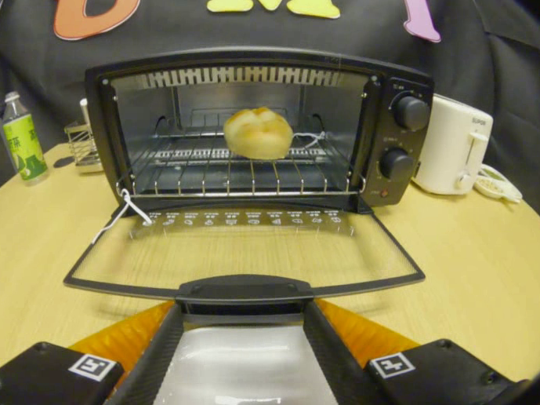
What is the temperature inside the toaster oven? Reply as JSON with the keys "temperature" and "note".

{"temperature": null, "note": "The temperature inside the oven can't be told from the photo."}

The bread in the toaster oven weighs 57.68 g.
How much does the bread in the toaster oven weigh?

57.68 g

Distance of the black toaster oven seen at 398,138 from the lens? I need it in cm.

It's about 20.4 cm away.

From this photo, how wide is the round bread roll seen at 257,133? I need it in cm.

Something like 6.3 cm.

What depth would a depth sensor at the camera report for the white appliance seen at 454,146? I need it in cm.

Roughly 25.0 cm from the viewpoint.

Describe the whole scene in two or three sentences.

A black toaster oven stands on a light wooden table with its glass door open, and a round piece of bread sits on the wire rack inside. A bottle with a green label is on the left and a white toaster is on the right, in front of a dark backdrop with colourful cut-out shapes. The gripper's jaws, with orange parts and square black-and-white markers, show at the bottom.

